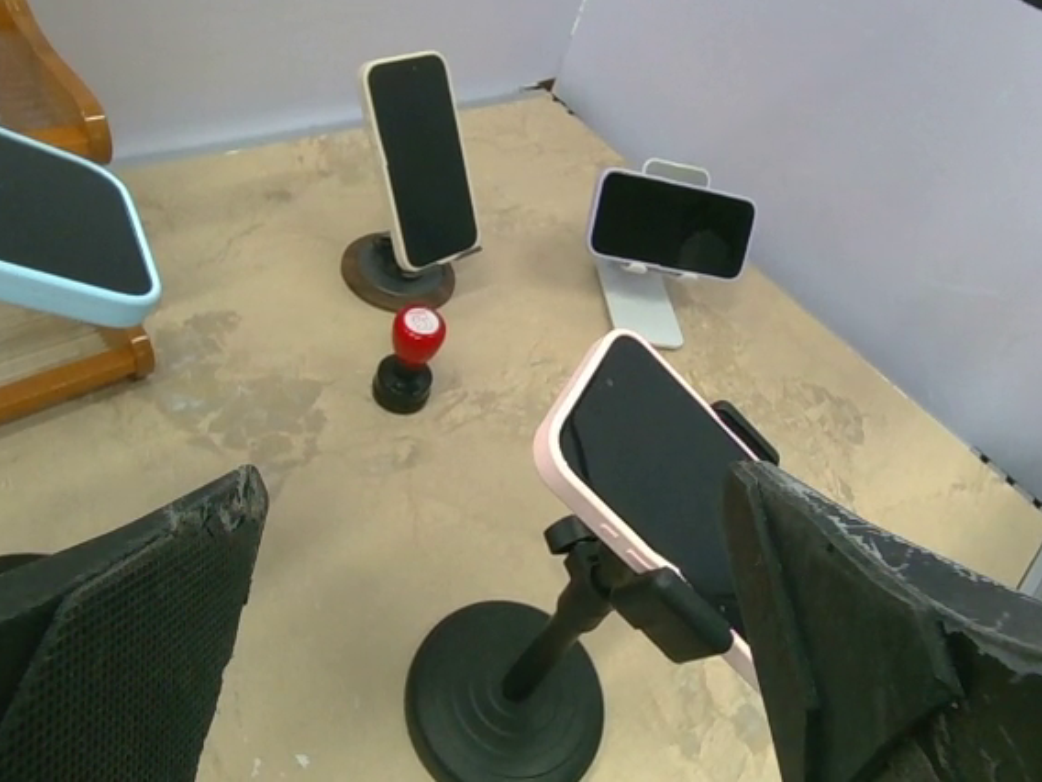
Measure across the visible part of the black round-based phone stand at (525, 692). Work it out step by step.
Real span ≈ 11.0 cm
Endpoints: (406, 692), (600, 692)
Span in pixels = 600 − 406 = 194 px
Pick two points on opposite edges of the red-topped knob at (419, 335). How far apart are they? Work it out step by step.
Real span ≈ 4.0 cm
Endpoints: (419, 305), (419, 366)
Span in pixels = 366 − 305 = 61 px
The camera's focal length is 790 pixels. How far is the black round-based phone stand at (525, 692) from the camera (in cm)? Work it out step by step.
Distance = focal length × real span ÷ span in pixels = 790 × 11.0 ÷ 194 = 44.8 cm
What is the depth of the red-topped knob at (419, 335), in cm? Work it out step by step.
Distance = focal length × real span ÷ span in pixels = 790 × 4.0 ÷ 61 = 51.8 cm
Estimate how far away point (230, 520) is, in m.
0.131
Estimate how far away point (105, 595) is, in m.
0.094
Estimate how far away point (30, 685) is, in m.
0.080
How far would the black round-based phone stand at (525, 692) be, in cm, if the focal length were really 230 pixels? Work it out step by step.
Distance = focal length × real span ÷ span in pixels = 230 × 11.0 ÷ 194 = 13.0 cm
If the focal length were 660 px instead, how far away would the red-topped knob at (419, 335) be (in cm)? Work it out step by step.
Distance = focal length × real span ÷ span in pixels = 660 × 4.0 ÷ 61 = 43.3 cm
